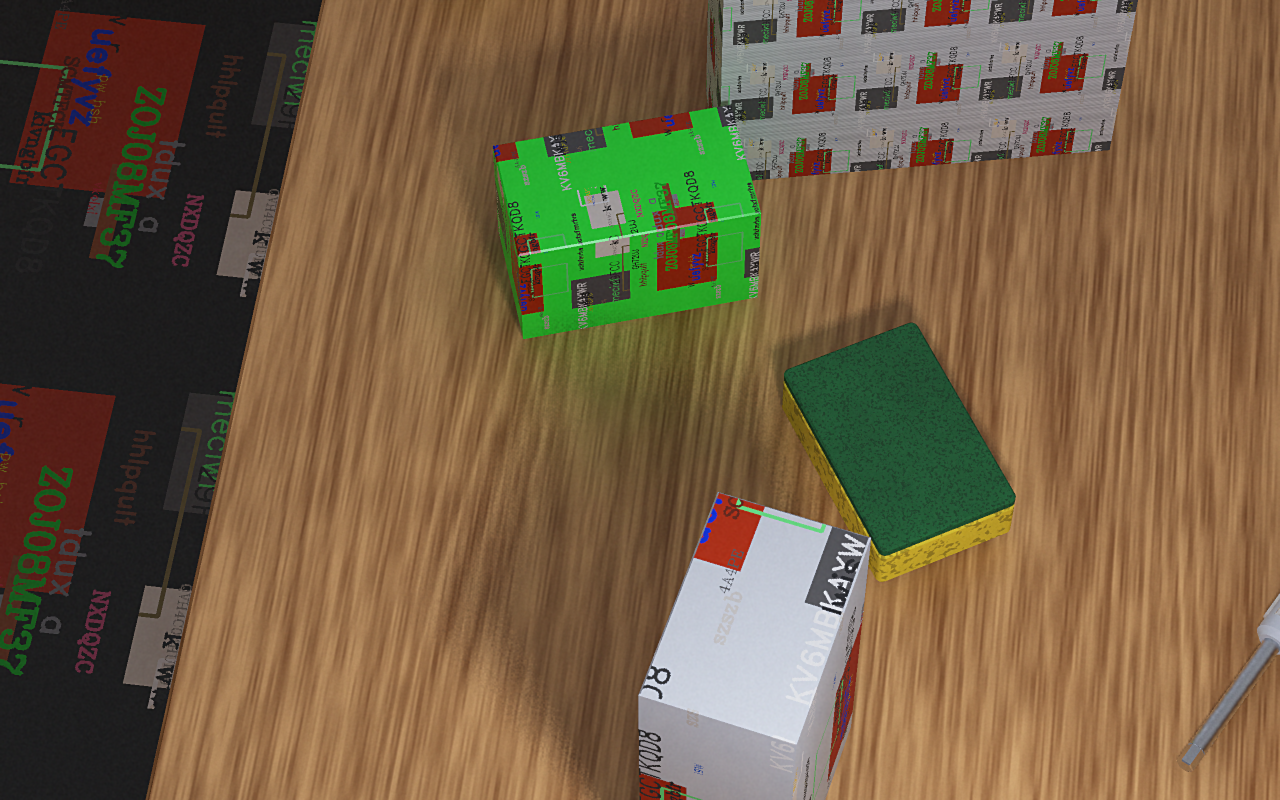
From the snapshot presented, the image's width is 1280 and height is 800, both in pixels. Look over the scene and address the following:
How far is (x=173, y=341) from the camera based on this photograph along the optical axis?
2.637 metres

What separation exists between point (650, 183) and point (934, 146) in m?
0.163

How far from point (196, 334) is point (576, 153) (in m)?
1.057

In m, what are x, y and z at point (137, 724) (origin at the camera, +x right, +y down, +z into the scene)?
(-0.359, 0.232, 2.466)

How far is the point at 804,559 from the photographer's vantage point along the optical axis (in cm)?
139.8

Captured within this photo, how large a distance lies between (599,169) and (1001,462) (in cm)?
23.4

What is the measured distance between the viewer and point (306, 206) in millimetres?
1704

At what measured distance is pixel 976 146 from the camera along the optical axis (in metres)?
1.705

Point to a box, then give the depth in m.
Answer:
(627, 221), 1.610 m

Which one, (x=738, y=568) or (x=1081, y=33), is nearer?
(x=738, y=568)

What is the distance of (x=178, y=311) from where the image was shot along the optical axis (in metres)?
2.651

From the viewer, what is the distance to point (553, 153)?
1631 millimetres

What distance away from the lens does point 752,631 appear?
1.381 meters

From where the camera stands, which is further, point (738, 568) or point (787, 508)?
point (787, 508)

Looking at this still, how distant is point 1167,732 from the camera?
1.551 meters

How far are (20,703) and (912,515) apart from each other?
107.8 cm

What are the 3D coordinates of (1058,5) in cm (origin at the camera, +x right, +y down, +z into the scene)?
(19.6, -18.5, 161.4)
